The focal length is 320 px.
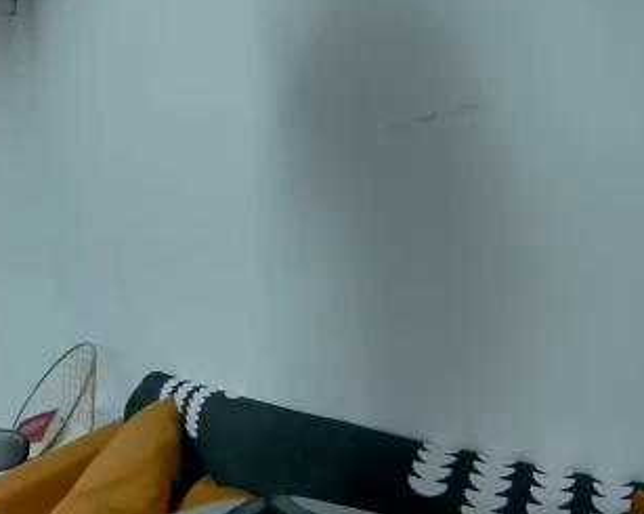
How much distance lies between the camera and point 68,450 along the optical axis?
53.4cm

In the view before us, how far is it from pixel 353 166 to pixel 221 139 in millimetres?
239

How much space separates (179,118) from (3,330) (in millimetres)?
1229

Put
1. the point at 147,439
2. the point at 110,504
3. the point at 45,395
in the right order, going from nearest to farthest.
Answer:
the point at 110,504 < the point at 147,439 < the point at 45,395

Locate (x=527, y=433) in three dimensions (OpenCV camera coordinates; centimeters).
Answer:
(23.1, 17.5, 28.6)

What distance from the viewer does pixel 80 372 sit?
930mm

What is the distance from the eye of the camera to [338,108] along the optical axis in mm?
382

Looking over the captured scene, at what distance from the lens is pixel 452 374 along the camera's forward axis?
334 millimetres

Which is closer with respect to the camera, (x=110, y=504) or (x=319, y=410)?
(x=110, y=504)

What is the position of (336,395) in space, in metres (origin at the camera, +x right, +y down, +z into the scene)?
(0.025, 0.195, 0.424)

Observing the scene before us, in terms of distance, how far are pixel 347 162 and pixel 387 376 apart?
0.865ft

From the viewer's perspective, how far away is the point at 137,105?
628mm

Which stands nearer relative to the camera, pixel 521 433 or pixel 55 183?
pixel 521 433

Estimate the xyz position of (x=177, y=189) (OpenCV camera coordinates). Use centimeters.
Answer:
(-26.9, -13.7, 57.7)

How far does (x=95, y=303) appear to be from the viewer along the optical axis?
0.89m

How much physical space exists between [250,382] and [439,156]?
453 mm

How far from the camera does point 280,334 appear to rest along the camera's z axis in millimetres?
474

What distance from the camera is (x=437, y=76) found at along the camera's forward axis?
0.32m

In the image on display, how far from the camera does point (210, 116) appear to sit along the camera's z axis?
50.4 centimetres

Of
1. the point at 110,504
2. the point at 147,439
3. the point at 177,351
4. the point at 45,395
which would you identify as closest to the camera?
the point at 110,504

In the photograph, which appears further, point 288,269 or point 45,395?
point 45,395

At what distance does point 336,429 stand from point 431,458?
5.53 inches

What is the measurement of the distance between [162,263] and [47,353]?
98.4cm
